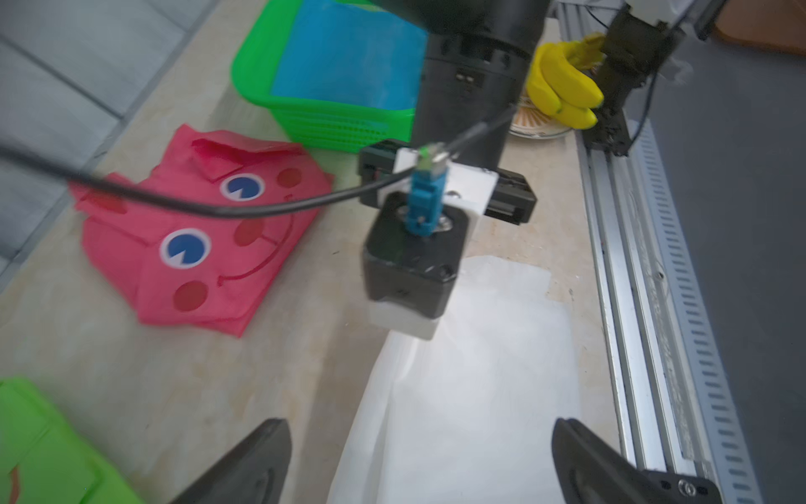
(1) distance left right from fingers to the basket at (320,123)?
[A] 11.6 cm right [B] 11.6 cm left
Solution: B
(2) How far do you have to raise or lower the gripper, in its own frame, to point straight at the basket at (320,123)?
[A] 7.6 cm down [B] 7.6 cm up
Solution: B
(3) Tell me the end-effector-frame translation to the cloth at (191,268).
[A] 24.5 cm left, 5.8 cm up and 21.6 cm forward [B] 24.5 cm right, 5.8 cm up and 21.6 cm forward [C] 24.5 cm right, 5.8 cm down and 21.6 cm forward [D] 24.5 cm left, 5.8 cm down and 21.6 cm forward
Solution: D
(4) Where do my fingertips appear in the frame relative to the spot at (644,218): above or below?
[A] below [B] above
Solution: A
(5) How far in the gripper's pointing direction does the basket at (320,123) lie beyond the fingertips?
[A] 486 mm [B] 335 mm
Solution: B
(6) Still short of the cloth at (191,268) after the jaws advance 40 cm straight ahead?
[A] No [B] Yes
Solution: A
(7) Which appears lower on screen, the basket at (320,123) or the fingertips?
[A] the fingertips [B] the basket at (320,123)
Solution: A
